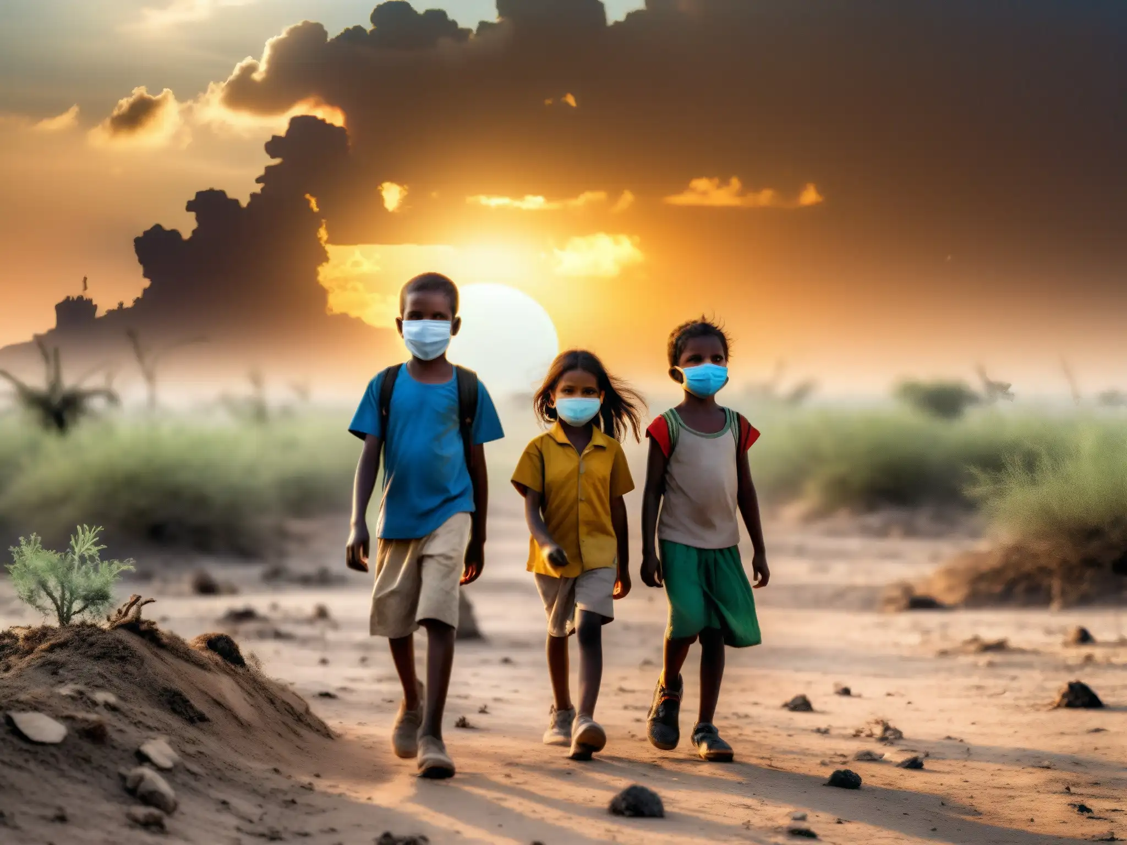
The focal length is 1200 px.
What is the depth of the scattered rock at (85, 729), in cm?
473.4
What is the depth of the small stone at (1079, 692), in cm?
831.2
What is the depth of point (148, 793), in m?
4.473
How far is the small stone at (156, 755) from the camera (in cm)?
482.4
